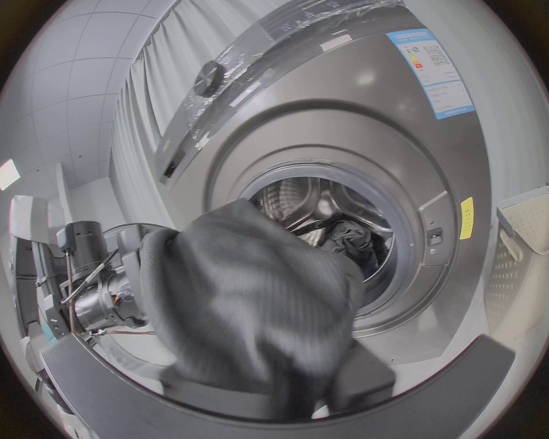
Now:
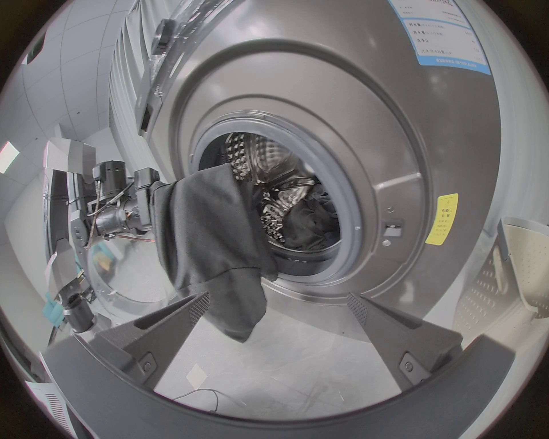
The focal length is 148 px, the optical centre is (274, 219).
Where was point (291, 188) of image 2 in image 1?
[308, 232]
